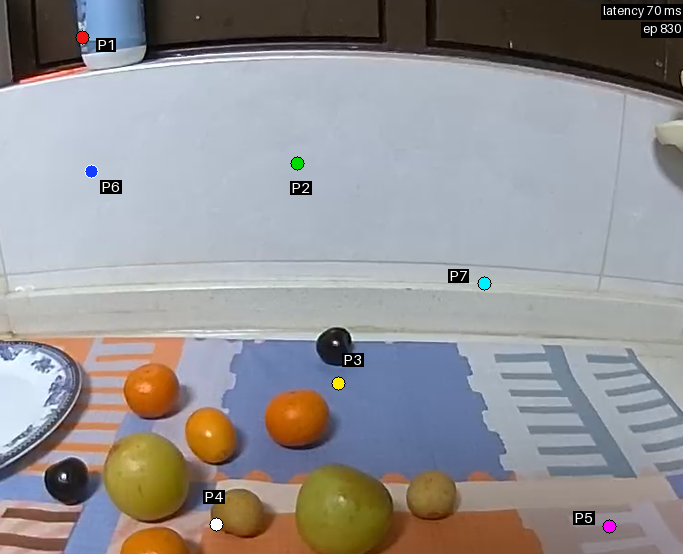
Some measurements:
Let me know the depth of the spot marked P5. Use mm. about 294 millimetres
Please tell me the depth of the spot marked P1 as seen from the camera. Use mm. about 442 millimetres
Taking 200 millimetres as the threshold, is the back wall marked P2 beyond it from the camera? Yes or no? yes
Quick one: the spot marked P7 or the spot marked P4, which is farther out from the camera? the spot marked P7
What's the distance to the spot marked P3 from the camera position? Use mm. about 433 millimetres
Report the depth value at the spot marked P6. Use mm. about 472 millimetres
